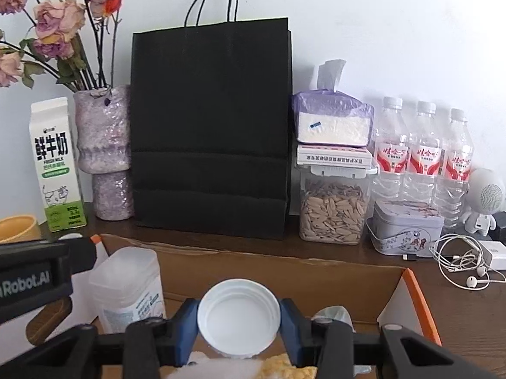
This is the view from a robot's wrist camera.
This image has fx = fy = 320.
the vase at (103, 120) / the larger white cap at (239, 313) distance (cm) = 46.5
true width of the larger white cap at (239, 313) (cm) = 3.3
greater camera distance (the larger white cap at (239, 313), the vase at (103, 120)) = vase
